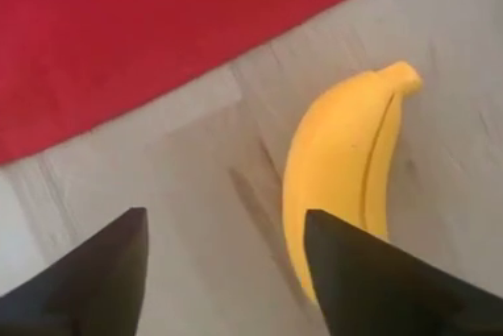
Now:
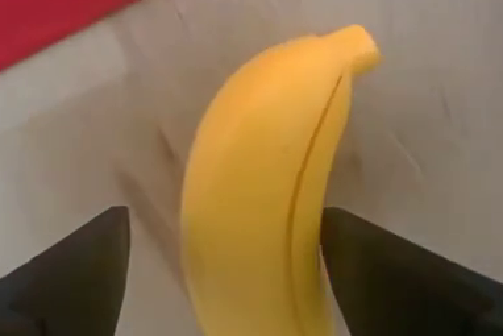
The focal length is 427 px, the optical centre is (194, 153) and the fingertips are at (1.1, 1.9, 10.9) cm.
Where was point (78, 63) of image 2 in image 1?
[205, 94]
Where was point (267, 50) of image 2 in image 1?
[339, 83]
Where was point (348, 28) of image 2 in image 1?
[395, 64]
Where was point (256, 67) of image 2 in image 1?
[330, 95]
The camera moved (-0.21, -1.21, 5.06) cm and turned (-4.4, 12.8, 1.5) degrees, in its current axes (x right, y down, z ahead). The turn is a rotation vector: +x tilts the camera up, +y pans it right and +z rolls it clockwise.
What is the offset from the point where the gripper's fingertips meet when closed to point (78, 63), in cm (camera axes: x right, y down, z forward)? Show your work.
Same point in image 1: (205, 94)
Lens distortion: small
Corrected for the turn = (205, 94) rotated by (4.4, -12.8, -1.5) degrees = (106, 59)
Disparity in x = 106 - 78 = 28 px
Pixels from centre = 106 - 194 = -88 px
Depth = (focal length * move right - pixels from centre * move ahead) / disparity = (427 * (-0.21) - (-88) * 5.06) / 28 = (-89.67 - (-445.28)) / 28 = 355.61 / 28 = 12.7 cm
Right of the camera = (x - centre x) * depth / focal length = (78 - 194) * 12.7 / 427 = -3.5 cm
Down from the camera = (y - centre y) * depth / focal length = (63 - 153) * 12.7 / 427 = -2.7 cm
Offset = (right, down, depth) - fingertips = (-3.5, -2.7, 12.7) - (1.1, 1.9, 10.9) = (-4.6, -4.6, 1.8) cm
Between the fingers? no
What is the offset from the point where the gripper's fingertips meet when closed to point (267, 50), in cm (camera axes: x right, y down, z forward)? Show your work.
Same point in image 1: (339, 83)
Lens distortion: small
Corrected for the turn = (339, 83) rotated by (4.4, -12.8, -1.5) degrees = (238, 50)
Disparity in x = 238 - 267 = -29 px
Pixels from centre = 238 - 194 = 44 px
Depth = (focal length * move right - pixels from centre * move ahead) / disparity = (427 * (-0.21) - 44 * 5.06) / (-29) = (-89.67 - 222.64) / (-29) = -312.31 / (-29) = 10.8 cm
Right of the camera = (x - centre x) * depth / focal length = (267 - 194) * 10.8 / 427 = 1.8 cm
Down from the camera = (y - centre y) * depth / focal length = (50 - 153) * 10.8 / 427 = -2.6 cm
Offset = (right, down, depth) - fingertips = (1.8, -2.6, 10.8) - (1.1, 1.9, 10.9) = (0.7, -4.5, -0.1) cm
Between the fingers? no
